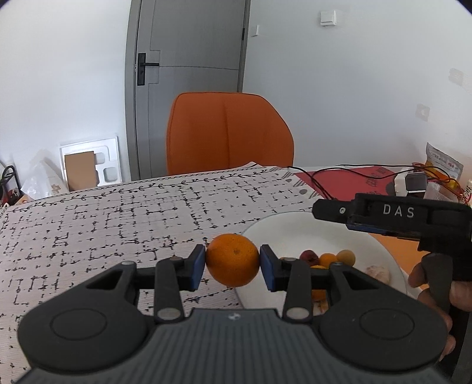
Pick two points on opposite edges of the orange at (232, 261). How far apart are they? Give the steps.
Physical span ≈ 3.5 cm
Edge pixels: (232, 233), (232, 287)
Span in pixels = 287 − 233 = 54 px
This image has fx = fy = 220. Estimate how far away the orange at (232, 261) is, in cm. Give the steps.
Depth = focal length × physical span ÷ span in pixels = 220 × 3.5 ÷ 54 = 14.3 cm
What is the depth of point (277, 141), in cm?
76.9
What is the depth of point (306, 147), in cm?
111.0
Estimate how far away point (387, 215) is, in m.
0.11
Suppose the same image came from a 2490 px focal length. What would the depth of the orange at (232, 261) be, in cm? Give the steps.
Depth = focal length × physical span ÷ span in pixels = 2490 × 3.5 ÷ 54 = 161.4 cm
